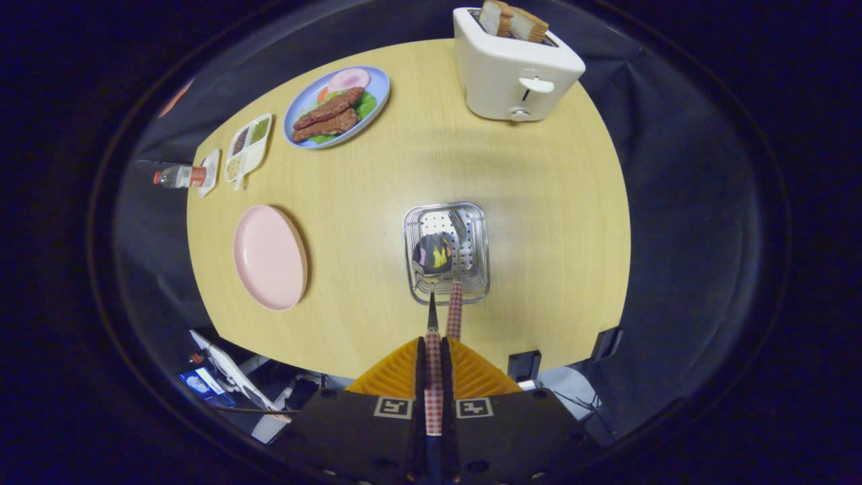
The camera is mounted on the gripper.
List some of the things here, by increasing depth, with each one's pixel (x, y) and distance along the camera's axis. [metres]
1. red checkered fork: [453, 331]; 0.149 m
2. brown cooked meat: [333, 107]; 0.238 m
3. brown cooked meat: [349, 118]; 0.248 m
4. green lettuce leaf: [367, 103]; 0.266 m
5. metal wire basket: [471, 266]; 0.292 m
6. pink plate: [270, 256]; 0.321 m

